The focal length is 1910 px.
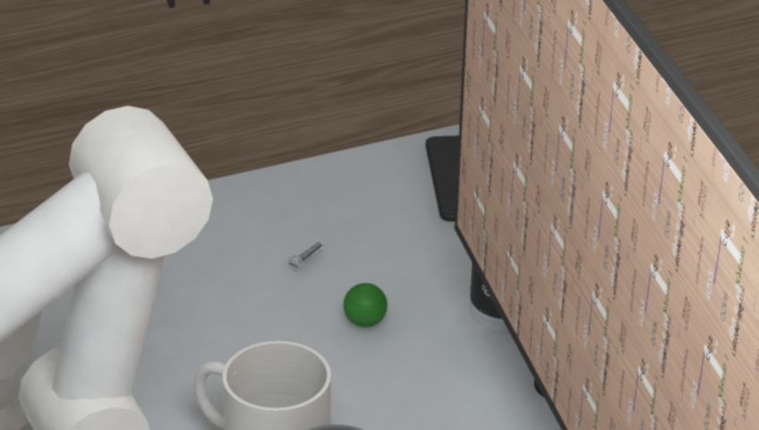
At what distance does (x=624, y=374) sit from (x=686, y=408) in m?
0.102

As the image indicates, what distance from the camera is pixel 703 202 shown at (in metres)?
1.106

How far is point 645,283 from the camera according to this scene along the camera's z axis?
1215 mm

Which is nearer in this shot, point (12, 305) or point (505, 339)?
point (12, 305)

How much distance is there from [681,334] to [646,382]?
79 millimetres

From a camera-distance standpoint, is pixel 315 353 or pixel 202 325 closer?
pixel 315 353

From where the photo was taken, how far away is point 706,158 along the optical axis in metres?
1.093

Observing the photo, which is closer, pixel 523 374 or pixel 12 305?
pixel 12 305

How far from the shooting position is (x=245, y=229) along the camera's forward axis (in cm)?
183.3

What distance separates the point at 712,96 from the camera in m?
3.614

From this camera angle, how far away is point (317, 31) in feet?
12.432

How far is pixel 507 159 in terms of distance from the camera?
1462 mm

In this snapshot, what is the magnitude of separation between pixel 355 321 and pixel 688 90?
0.638m

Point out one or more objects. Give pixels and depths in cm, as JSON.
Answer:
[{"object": "ball", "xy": [365, 305], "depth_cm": 168.7}, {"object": "bolt", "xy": [299, 260], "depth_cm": 177.2}]

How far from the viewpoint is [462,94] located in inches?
61.23

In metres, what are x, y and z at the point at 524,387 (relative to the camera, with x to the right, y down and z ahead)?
(0.125, 0.148, 1.649)

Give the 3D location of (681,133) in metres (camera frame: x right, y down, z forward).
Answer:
(0.177, -0.048, 1.124)

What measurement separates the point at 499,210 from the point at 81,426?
1.220 ft
